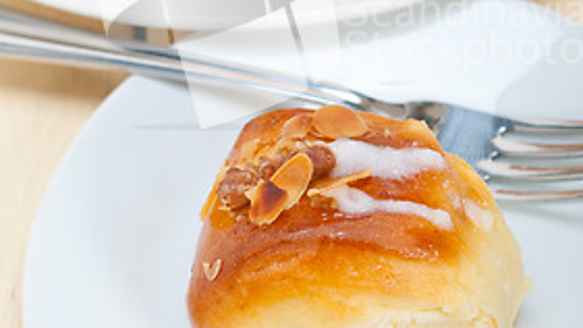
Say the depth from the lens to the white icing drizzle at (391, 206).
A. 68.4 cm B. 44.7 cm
B. 44.7 cm
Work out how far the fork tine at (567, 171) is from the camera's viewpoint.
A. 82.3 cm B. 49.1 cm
B. 49.1 cm
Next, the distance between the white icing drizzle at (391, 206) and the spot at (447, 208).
1.4 cm
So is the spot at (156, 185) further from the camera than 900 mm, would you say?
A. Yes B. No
B. No
